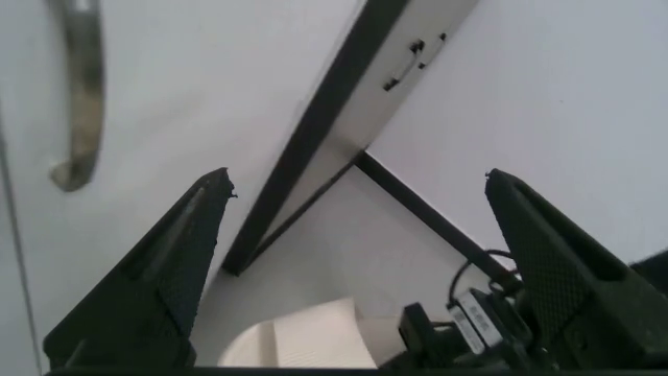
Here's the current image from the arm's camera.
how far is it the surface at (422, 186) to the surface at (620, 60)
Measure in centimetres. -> 63.0 centimetres
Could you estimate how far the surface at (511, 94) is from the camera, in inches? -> 38.0 inches
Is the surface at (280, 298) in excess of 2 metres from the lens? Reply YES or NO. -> NO
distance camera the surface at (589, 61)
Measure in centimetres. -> 86.1 centimetres
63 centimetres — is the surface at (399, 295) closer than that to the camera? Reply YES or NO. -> NO
